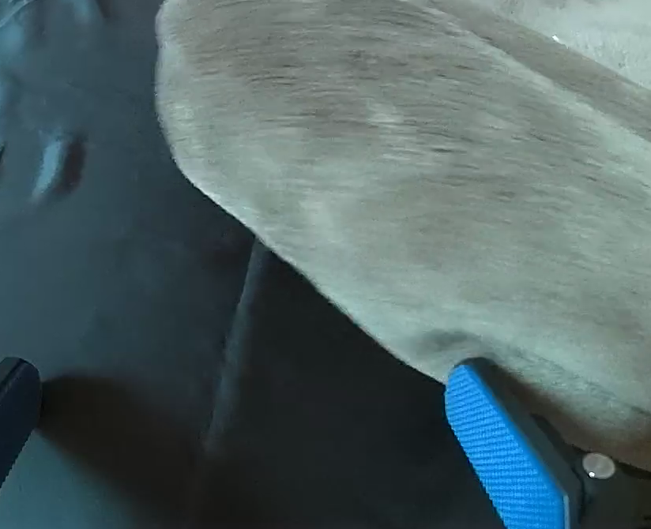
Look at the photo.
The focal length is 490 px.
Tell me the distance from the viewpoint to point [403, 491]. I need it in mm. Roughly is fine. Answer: 123 mm
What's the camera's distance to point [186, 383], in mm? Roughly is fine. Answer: 127 mm
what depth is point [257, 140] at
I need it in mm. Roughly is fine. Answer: 136 mm
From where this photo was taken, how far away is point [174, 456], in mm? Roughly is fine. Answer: 117 mm
